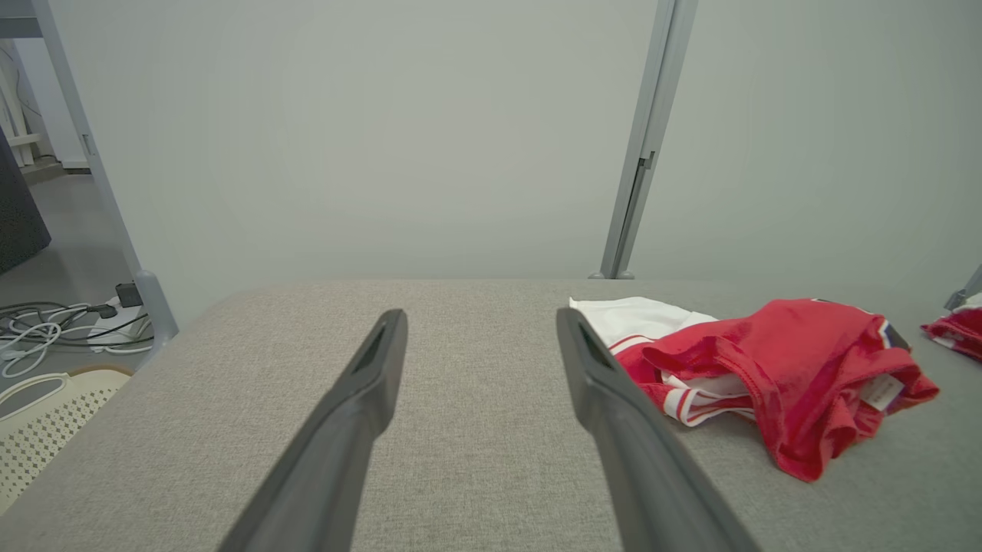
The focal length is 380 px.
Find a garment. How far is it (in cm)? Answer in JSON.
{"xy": [802, 366], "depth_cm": 25.5}
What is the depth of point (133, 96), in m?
0.59
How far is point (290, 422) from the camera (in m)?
0.28
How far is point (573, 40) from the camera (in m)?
0.62
